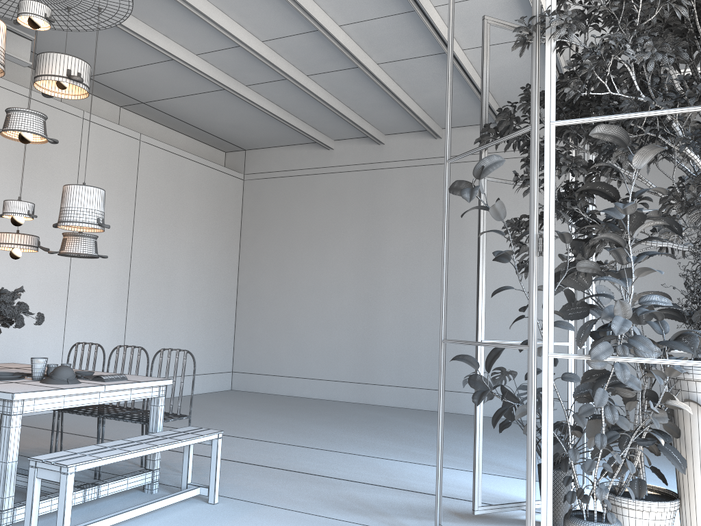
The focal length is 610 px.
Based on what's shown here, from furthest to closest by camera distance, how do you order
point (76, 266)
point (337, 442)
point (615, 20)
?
1. point (76, 266)
2. point (337, 442)
3. point (615, 20)

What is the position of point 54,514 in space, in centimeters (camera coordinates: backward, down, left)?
(-375, 155, 183)

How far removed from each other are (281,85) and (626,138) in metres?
6.01

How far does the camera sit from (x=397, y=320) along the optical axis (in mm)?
9461

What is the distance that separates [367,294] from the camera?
9733 millimetres

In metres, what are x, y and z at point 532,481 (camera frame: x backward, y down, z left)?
(-2.83, 1.02, -0.85)

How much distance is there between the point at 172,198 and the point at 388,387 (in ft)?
14.6

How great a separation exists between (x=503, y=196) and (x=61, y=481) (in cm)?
725

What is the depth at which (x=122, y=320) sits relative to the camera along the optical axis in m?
8.49

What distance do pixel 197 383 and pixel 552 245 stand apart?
8.07 m

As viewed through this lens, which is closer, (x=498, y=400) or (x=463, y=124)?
(x=498, y=400)

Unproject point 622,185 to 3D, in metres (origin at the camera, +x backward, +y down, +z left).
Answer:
(-8.24, -1.05, -3.69)

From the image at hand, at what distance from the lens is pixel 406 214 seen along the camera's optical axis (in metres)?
9.59

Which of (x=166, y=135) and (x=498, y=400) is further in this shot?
(x=166, y=135)

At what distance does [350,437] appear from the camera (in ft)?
21.9

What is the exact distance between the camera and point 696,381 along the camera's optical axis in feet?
10.5

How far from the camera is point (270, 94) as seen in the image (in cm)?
833

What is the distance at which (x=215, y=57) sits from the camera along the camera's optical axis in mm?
7235

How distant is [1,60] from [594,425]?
14.2 feet

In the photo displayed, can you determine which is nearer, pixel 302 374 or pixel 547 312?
pixel 547 312

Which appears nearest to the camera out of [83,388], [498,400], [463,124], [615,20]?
[615,20]

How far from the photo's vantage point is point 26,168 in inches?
284

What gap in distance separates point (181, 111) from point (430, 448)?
6.15 meters
